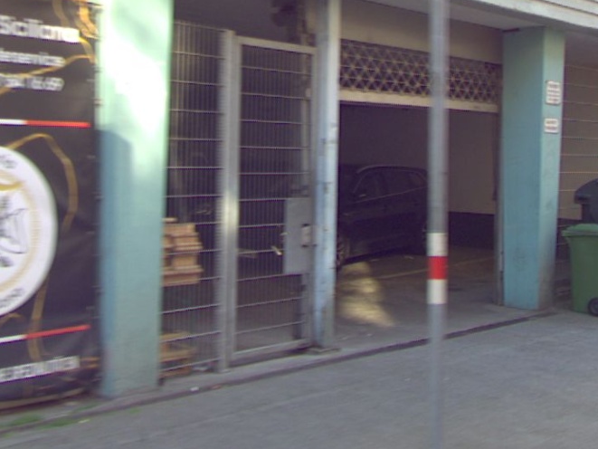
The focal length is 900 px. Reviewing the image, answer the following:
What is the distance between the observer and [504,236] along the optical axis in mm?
10653

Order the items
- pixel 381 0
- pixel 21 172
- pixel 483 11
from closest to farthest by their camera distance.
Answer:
pixel 21 172
pixel 381 0
pixel 483 11

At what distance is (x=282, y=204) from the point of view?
7.25 metres

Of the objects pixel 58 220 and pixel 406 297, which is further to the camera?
pixel 406 297

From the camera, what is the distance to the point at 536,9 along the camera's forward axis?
9377 millimetres

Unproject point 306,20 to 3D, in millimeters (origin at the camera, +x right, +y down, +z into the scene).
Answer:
(47, -1716, 7819)

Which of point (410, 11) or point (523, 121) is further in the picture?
point (523, 121)

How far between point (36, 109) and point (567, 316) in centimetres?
636

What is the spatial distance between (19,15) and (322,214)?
331cm

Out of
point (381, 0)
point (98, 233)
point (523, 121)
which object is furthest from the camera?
point (523, 121)

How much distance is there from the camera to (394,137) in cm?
1744

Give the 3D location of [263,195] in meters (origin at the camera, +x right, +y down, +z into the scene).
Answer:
(-0.30, -0.23, 7.14)

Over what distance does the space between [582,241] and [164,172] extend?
17.9 feet

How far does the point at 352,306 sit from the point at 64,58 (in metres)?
5.30

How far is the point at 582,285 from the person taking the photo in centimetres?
1029

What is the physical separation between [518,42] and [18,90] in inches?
261

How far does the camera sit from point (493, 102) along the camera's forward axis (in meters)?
10.4

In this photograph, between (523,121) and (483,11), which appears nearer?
(483,11)

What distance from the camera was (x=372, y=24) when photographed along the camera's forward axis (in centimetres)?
850

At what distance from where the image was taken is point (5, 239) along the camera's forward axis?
17.4 ft

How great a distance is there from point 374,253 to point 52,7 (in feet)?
32.1

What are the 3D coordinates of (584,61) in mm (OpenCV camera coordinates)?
(4367, -2459, 14545)

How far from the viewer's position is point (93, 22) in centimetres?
571
